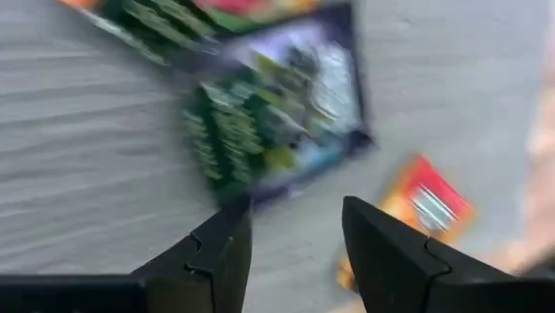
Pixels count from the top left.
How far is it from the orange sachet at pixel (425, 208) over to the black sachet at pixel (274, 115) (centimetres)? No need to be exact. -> 11cm.
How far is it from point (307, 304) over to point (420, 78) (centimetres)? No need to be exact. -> 13cm.
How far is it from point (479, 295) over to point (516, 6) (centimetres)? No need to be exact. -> 19cm.
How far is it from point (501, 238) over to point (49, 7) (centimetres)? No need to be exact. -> 30cm.
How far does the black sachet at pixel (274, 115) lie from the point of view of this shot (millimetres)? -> 124mm.
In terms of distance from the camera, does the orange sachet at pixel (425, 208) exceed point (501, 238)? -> No.
